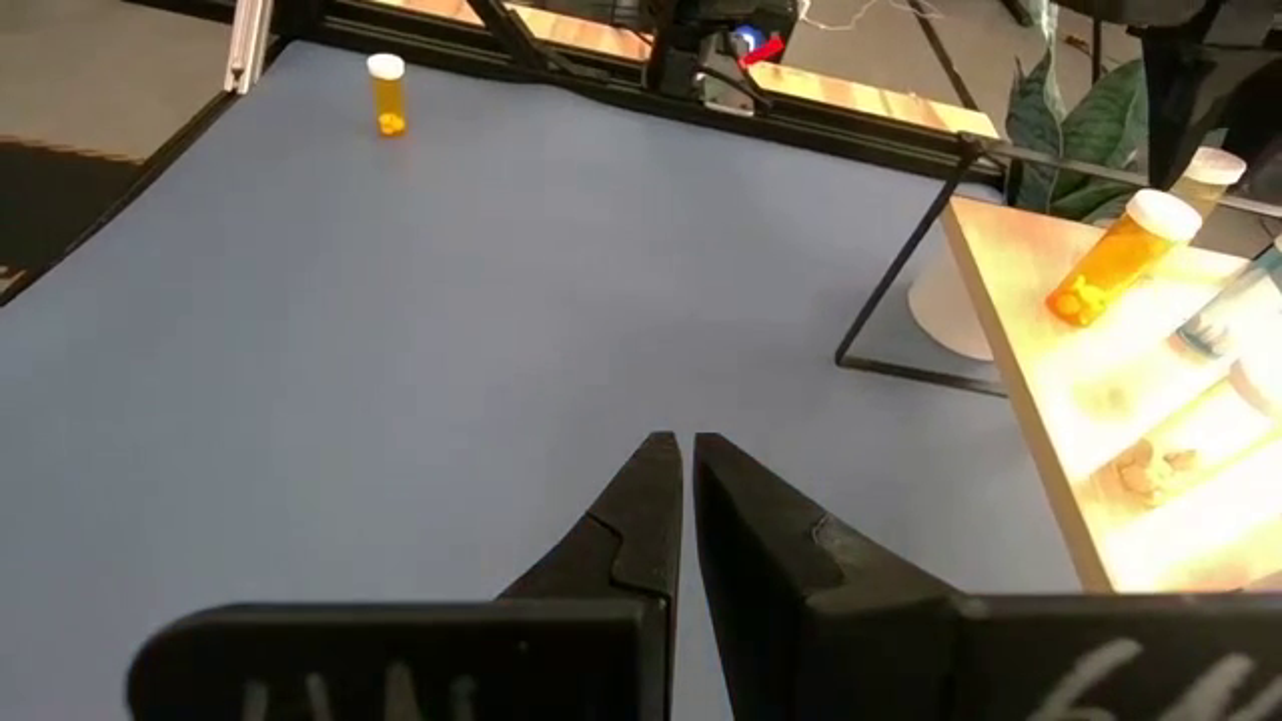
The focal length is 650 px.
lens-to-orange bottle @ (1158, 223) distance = 266 millimeters
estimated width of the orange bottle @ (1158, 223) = 24 millimeters
